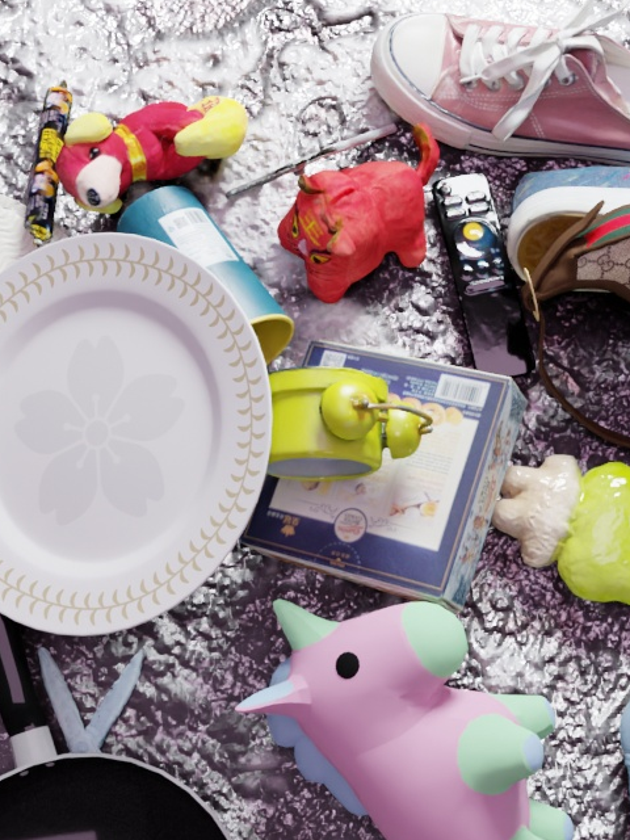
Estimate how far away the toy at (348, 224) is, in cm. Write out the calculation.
Edges: (278, 225), (438, 164)
Actual size parallel to the image plane: about 11.3 cm
Size in pixels = sqrt((438 - 278)^2 + (225 - 164)^2) = 171 px
Focal length: about 1200 px
Depth = focal length * actual size / size in pixels = 1200 * 11.3 / 171 = 79.3 cm
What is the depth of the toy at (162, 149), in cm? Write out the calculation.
Edges: (62, 186), (236, 100)
Actual size parallel to the image plane: about 13.1 cm
Size in pixels = sqrt((236 - 62)^2 + (186 - 100)^2) = 194 px
Depth = focal length * actual size / size in pixels = 1200 * 13.1 / 194 = 81.0 cm
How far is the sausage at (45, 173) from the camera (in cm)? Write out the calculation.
Edges: (58, 84), (35, 244)
Actual size parallel to the image plane: about 10.9 cm
Size in pixels = sqrt((58 - 35)^2 + (244 - 84)^2) = 162 px
Depth = focal length * actual size / size in pixels = 1200 * 10.9 / 162 = 80.7 cm
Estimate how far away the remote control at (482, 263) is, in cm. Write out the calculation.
Edges: (459, 175), (510, 376)
Actual size parallel to the image plane: about 14.1 cm
Size in pixels = sqrt((510 - 459)^2 + (376 - 175)^2) = 207 px
Depth = focal length * actual size / size in pixels = 1200 * 14.1 / 207 = 81.7 cm
